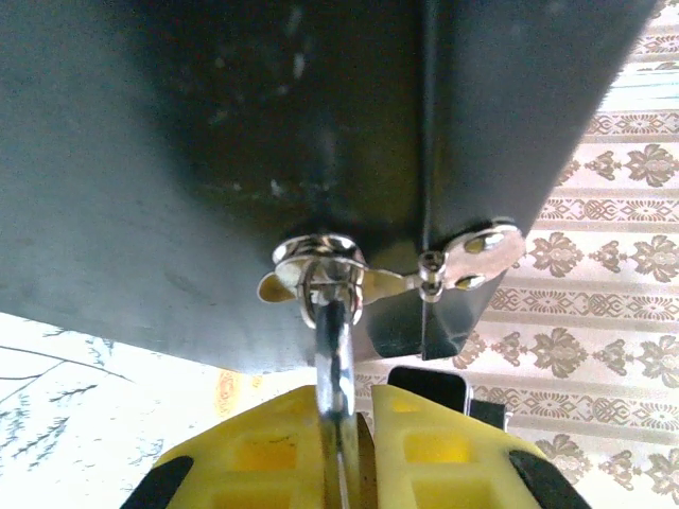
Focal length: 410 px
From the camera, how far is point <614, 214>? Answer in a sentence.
Point <614, 214> sits about 60 cm away.
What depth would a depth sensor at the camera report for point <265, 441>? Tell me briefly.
Roughly 7 cm.
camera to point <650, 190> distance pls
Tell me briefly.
Roughly 60 cm from the viewpoint.
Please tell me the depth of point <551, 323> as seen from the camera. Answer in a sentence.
Its depth is about 58 cm.
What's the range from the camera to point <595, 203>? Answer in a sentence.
It's about 61 cm away.
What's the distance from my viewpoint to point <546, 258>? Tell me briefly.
61 cm or so.
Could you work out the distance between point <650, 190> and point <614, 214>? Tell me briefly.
Straight line: 6 cm.
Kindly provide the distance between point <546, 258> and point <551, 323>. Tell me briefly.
Best guess: 10 cm.
